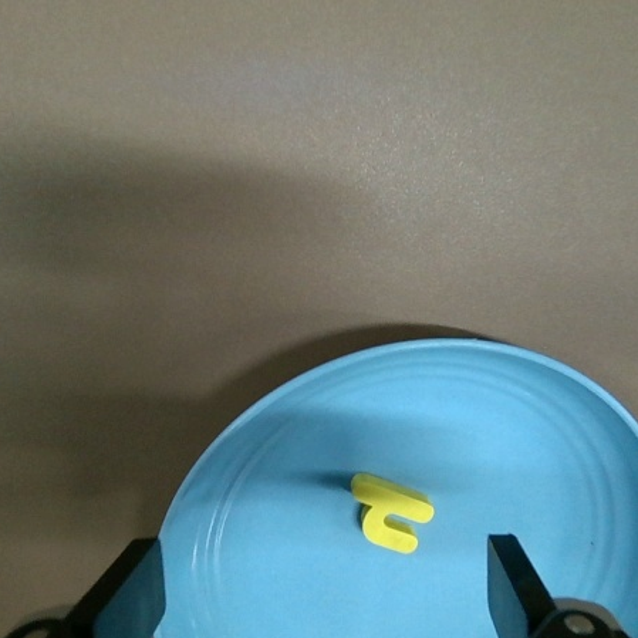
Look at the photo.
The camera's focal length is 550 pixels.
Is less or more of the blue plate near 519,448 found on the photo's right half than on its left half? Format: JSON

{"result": "more"}

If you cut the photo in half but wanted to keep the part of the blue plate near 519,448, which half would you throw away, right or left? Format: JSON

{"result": "left"}

